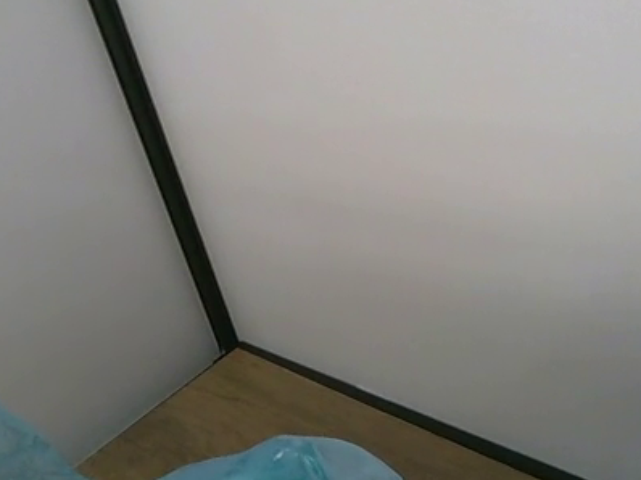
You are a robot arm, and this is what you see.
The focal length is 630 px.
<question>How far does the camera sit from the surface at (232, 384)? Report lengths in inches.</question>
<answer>The surface at (232, 384) sits about 39.0 inches away.</answer>
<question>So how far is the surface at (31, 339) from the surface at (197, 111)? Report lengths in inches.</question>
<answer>Just about 16.0 inches.</answer>
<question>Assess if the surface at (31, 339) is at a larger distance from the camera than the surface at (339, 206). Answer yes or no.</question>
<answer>yes</answer>
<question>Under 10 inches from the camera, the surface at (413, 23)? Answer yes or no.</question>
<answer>no</answer>
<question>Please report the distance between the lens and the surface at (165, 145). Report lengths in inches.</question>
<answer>About 38.4 inches.</answer>
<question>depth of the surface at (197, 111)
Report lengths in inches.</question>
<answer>The camera is 34.6 inches from the surface at (197, 111).</answer>
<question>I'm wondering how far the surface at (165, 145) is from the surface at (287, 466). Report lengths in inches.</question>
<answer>Roughly 37.1 inches.</answer>
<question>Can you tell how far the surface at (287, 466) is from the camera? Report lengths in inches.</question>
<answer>Somewhere near 3.1 inches.</answer>
